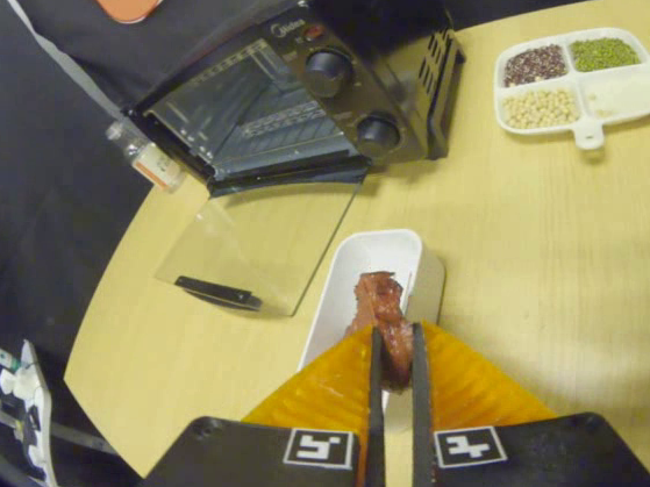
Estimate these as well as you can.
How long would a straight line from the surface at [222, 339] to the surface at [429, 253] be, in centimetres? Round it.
25 cm
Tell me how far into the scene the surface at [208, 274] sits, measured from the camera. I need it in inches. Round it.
18 in
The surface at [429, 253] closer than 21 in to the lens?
yes
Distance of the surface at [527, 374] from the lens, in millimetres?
190 mm
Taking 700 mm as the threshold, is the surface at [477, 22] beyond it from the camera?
no
